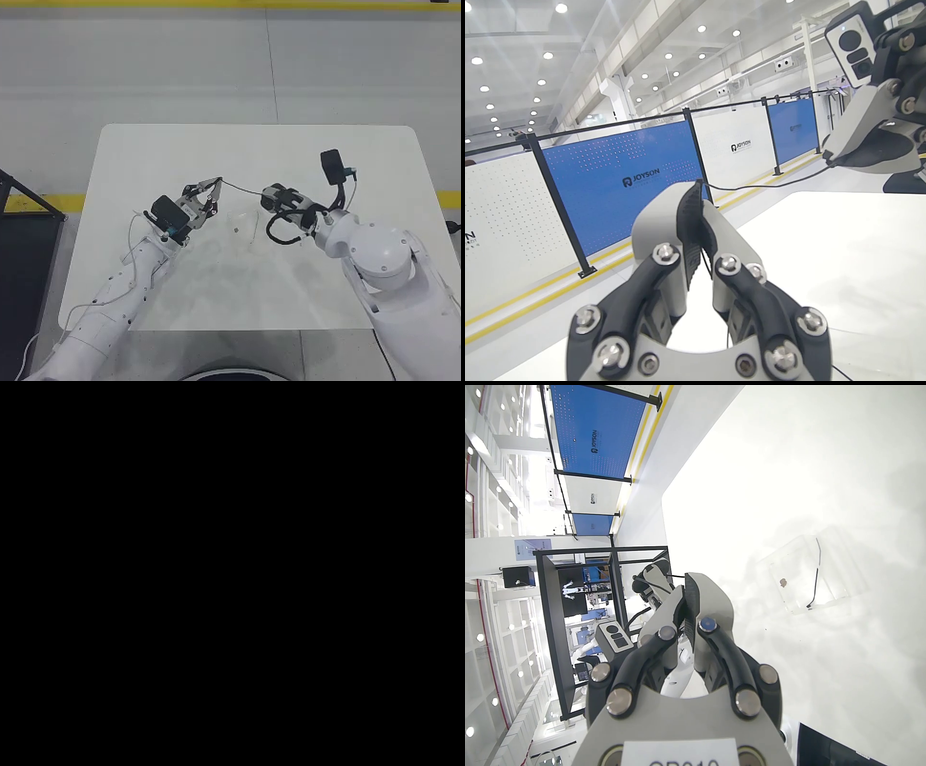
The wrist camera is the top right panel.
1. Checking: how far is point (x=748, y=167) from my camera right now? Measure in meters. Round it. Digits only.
3.11
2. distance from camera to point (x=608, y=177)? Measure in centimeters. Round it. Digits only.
201
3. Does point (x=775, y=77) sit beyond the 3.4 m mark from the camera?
Yes
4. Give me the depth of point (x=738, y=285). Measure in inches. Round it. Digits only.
3
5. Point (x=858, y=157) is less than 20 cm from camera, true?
Yes
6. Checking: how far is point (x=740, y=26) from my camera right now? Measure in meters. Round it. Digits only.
5.12
